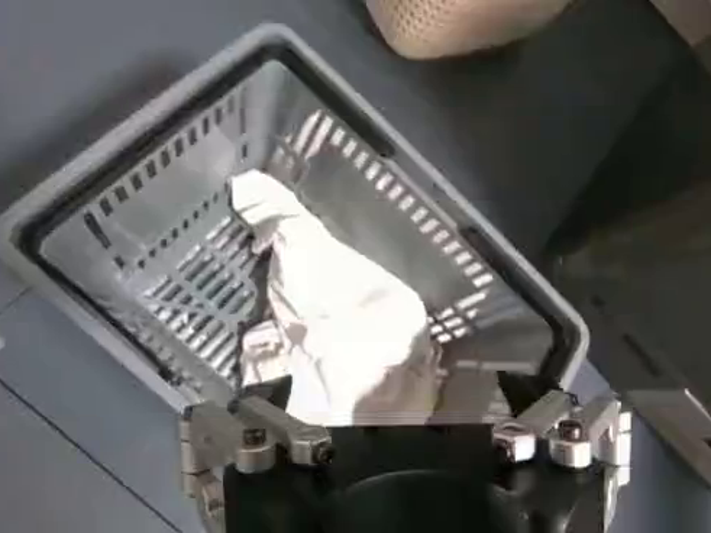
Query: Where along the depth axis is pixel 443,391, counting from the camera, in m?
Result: around 0.565 m
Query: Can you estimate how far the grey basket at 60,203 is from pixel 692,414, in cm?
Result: around 79.1 cm
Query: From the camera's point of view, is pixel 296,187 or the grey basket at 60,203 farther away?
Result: pixel 296,187
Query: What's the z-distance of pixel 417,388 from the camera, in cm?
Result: around 56.4 cm
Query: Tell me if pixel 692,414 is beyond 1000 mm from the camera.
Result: no
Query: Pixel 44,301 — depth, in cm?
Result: around 55.2 cm
